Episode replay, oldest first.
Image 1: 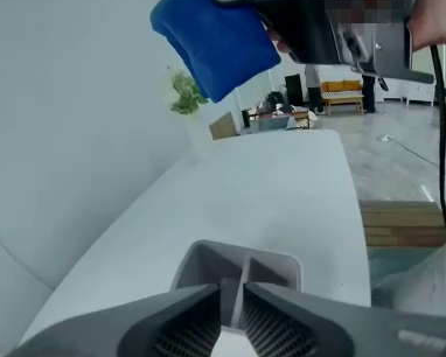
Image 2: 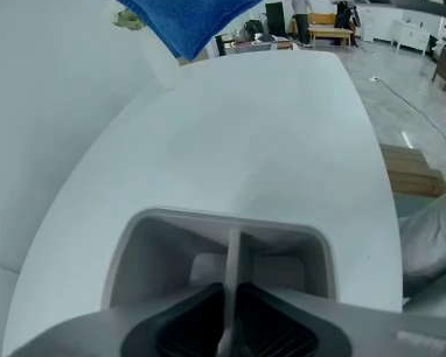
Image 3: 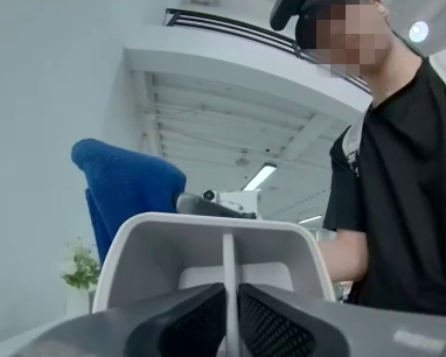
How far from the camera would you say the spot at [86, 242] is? Around 37.7 in
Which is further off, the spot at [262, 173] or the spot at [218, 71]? The spot at [262, 173]
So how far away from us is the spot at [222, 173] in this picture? Around 128.5 in
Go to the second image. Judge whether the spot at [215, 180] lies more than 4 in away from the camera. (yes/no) Yes
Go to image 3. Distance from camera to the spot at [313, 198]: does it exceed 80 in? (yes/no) Yes
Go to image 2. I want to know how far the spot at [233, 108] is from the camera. Around 12.4 in
